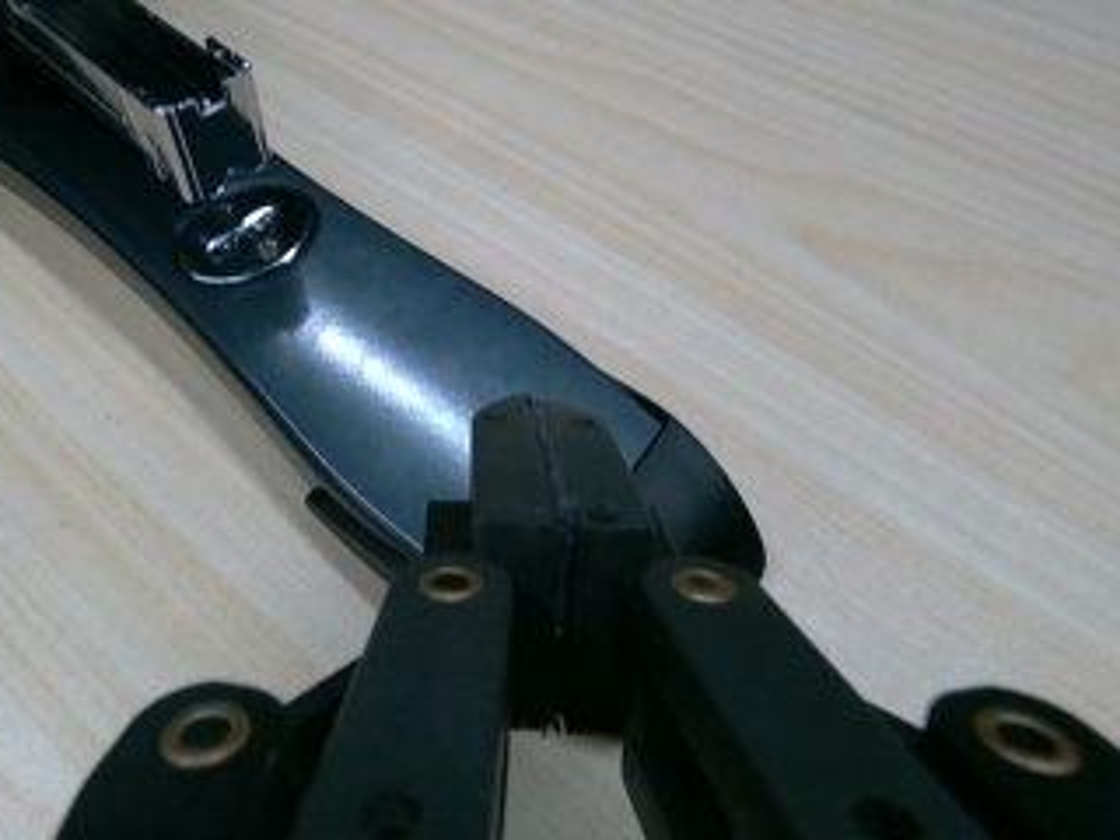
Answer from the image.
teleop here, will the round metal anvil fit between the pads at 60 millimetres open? yes
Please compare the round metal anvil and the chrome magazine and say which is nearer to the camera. the chrome magazine
